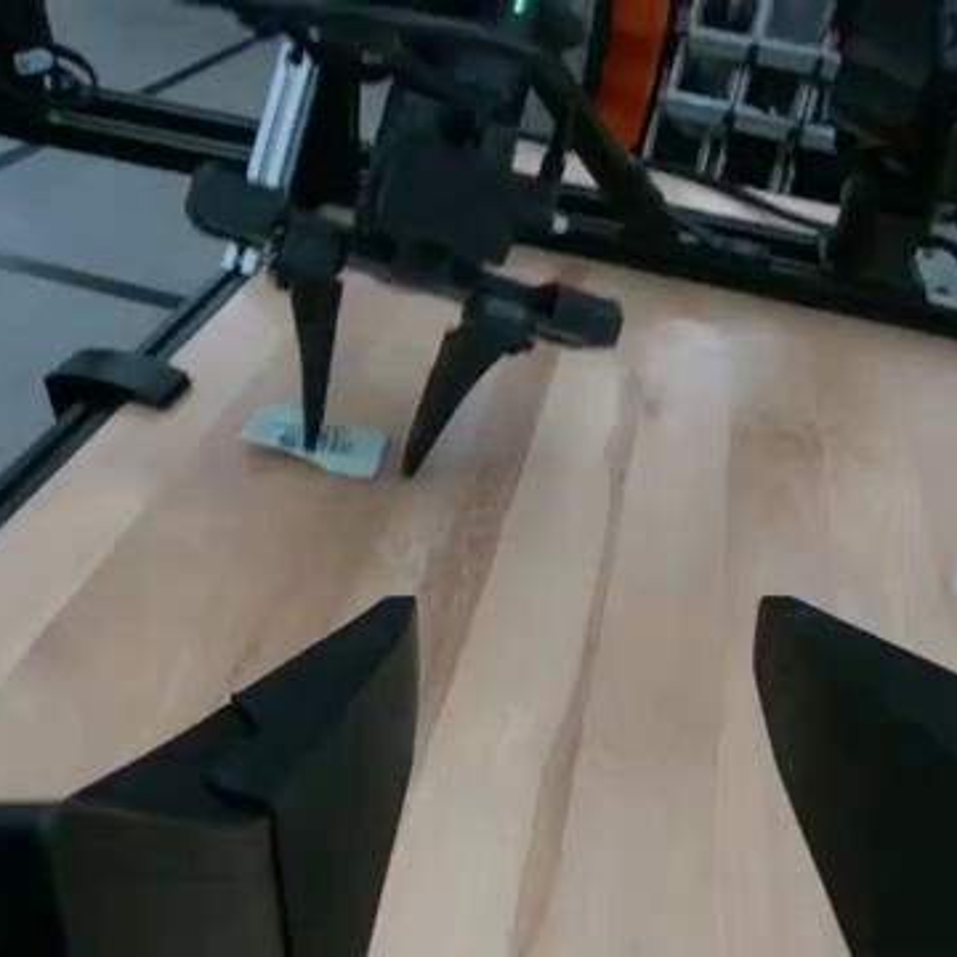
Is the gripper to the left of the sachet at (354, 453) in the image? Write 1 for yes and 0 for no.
0
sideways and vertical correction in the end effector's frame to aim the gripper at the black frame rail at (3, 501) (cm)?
It's 20.7 cm left and 6.9 cm down.
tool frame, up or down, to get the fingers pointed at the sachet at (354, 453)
It's down.
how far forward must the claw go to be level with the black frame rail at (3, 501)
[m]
Something like 0.218 m.
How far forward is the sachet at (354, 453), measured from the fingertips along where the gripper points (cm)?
About 26.8 cm along the axis.
